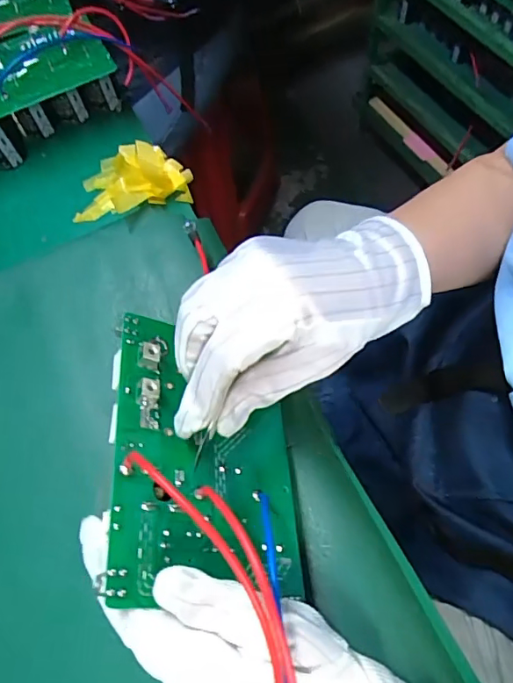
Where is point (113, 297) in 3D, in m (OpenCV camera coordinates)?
(-0.118, -0.037, 0.422)

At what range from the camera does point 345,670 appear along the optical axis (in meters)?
0.229

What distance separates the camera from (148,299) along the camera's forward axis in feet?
1.374

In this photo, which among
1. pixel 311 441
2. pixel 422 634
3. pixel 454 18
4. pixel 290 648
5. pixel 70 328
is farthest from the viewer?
pixel 454 18

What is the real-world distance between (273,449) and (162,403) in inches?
3.01

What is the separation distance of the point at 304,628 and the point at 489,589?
238mm

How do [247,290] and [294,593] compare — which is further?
[294,593]

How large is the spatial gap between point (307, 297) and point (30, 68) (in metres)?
0.414

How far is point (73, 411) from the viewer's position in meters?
0.381

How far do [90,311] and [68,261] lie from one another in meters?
0.056

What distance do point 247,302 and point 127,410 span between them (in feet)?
0.302

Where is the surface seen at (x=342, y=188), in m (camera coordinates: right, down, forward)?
(0.243, -0.435, 1.445)

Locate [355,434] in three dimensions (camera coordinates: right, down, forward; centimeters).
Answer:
(12.9, 12.2, 66.4)

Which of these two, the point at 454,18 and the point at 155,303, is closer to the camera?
the point at 155,303

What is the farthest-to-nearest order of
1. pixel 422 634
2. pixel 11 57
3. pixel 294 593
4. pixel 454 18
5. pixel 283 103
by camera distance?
pixel 283 103 > pixel 454 18 > pixel 11 57 > pixel 422 634 > pixel 294 593

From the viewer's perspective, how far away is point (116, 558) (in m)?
0.229

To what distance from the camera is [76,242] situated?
0.446 m

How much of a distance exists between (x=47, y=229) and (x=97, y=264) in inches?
2.47

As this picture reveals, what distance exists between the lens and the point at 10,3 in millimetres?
525

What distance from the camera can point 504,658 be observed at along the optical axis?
0.370 meters

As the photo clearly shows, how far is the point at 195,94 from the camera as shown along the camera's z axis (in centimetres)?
85.1

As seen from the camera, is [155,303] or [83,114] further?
[83,114]

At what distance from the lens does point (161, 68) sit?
2.626ft
